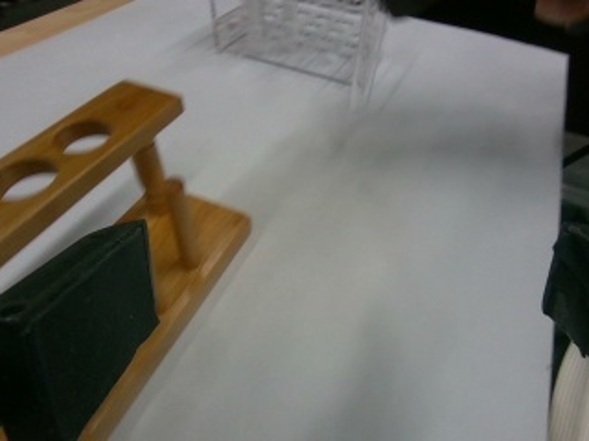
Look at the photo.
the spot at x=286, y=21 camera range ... 14.5 inches
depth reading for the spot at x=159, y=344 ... 7.3 inches
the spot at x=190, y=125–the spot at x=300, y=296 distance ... 7.1 inches
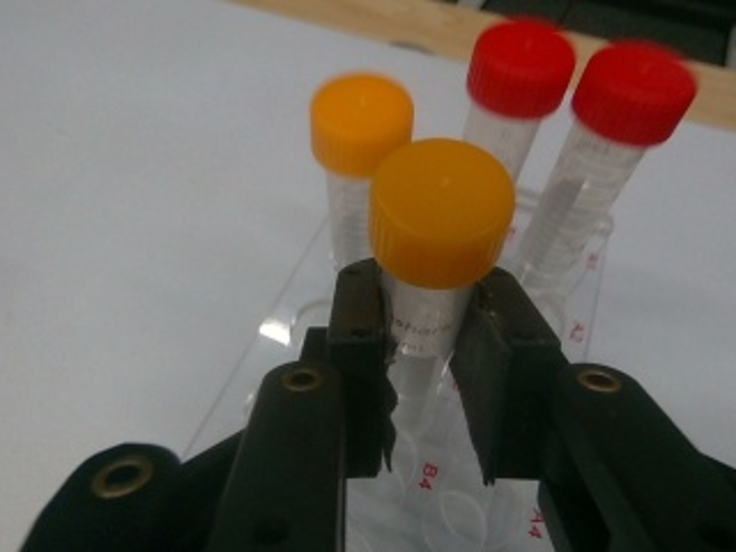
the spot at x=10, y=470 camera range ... 6.8 inches
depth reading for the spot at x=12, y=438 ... 7.1 inches
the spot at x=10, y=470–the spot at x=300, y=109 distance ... 8.3 inches
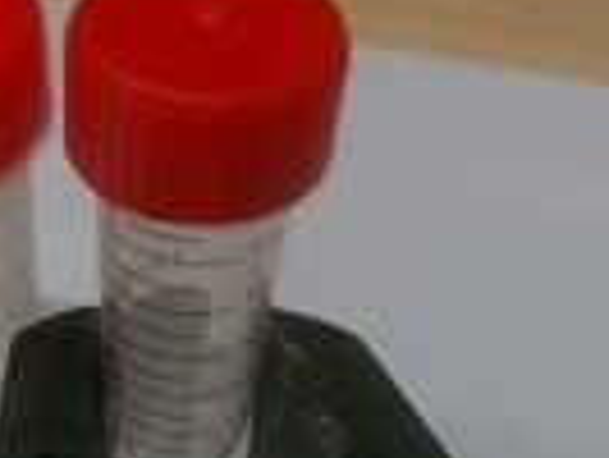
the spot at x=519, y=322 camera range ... 8.9 inches
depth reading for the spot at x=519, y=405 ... 8.3 inches
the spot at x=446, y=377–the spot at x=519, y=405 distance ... 0.6 inches
